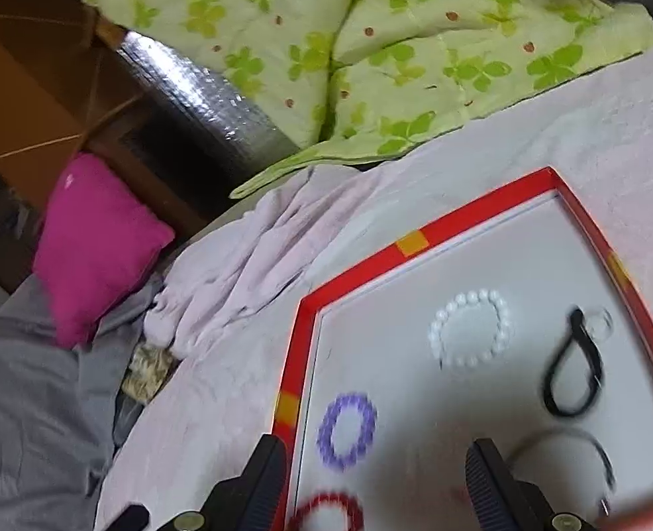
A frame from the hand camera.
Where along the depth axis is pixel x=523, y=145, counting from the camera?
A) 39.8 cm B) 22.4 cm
A)

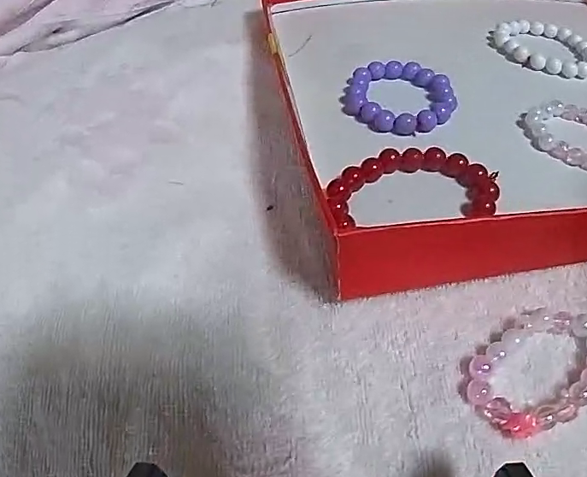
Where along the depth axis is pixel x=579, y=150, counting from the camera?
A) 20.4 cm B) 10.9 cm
A)

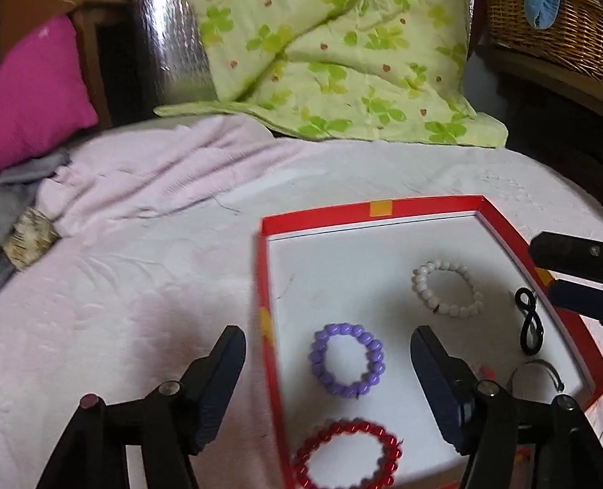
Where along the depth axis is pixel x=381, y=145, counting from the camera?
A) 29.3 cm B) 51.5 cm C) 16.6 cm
B)

